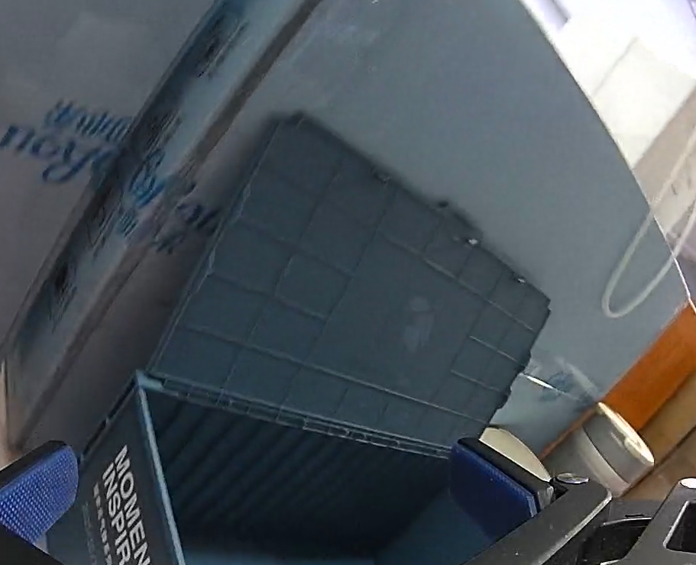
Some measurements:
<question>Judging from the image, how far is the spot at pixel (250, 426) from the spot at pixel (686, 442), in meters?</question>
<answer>Approx. 0.618 m.</answer>
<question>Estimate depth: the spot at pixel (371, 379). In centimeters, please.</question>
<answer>Approx. 24.0 cm.</answer>
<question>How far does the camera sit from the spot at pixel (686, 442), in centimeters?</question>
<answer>Approx. 59.7 cm.</answer>
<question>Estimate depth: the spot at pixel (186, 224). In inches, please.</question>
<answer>Approx. 7.1 in.</answer>
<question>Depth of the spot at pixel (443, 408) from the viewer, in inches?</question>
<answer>Approx. 11.1 in.</answer>
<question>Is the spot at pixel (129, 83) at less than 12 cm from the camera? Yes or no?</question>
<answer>No.</answer>
